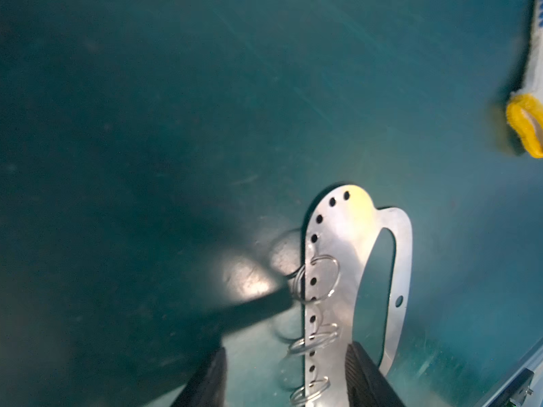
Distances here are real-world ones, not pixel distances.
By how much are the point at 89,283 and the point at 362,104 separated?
11.8 centimetres

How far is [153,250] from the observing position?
7.6cm

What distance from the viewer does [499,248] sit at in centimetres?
19.3

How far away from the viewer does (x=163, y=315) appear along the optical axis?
80 millimetres

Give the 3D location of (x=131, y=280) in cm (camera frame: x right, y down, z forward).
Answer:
(-4.5, 2.4, 7.5)

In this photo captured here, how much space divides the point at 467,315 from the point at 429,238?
119mm

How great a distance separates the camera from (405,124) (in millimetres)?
114

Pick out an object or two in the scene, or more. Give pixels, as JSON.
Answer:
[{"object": "keyring", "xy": [351, 247]}]

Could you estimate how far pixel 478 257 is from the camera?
0.178 meters

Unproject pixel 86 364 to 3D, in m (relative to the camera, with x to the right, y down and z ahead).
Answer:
(-0.060, 0.049, 0.073)

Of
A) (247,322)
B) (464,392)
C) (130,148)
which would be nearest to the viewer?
(130,148)

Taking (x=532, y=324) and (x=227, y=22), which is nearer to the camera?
(x=227, y=22)

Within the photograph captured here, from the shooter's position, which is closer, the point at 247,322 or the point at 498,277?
the point at 247,322

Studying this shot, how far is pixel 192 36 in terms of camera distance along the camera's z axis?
72 mm

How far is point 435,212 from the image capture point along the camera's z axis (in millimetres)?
140

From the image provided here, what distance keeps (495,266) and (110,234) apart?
0.962ft

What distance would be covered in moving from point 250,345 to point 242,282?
0.098 ft

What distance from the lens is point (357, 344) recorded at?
0.082m
